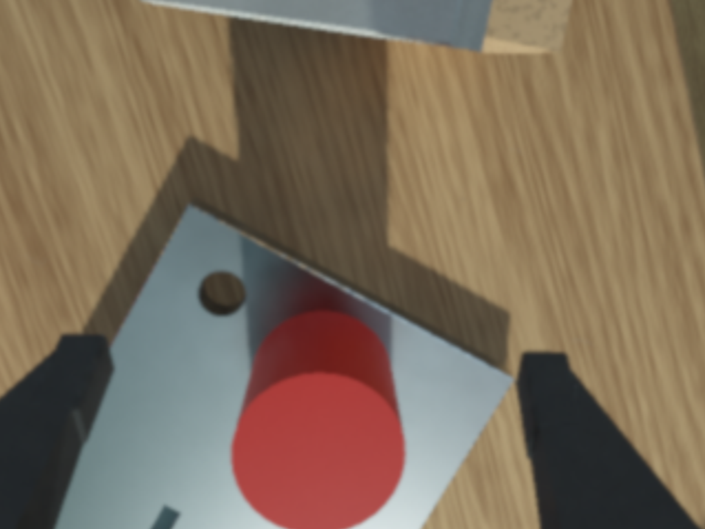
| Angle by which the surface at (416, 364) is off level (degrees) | 0° |
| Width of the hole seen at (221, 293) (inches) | 0.6 in |
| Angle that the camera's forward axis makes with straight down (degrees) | 15° |
